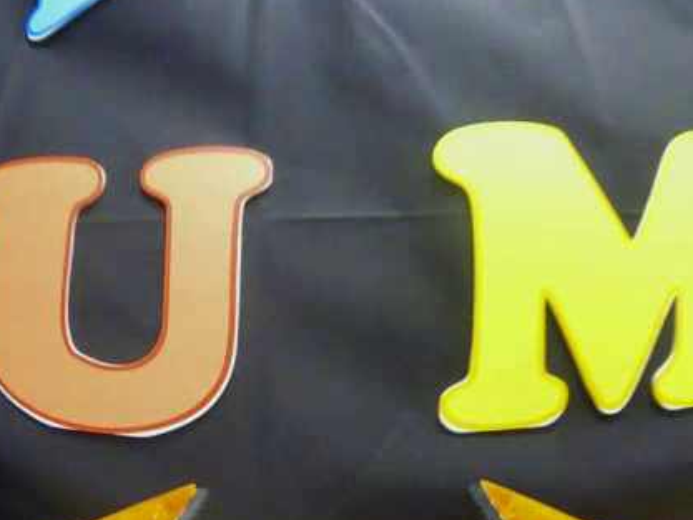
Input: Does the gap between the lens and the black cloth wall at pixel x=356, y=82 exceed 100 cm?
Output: no
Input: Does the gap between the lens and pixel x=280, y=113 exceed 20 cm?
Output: yes
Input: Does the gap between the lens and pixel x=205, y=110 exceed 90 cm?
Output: no
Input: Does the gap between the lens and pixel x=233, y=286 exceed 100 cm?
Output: no
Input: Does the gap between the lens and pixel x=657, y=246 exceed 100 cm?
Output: no
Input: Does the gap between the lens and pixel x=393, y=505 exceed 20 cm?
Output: yes
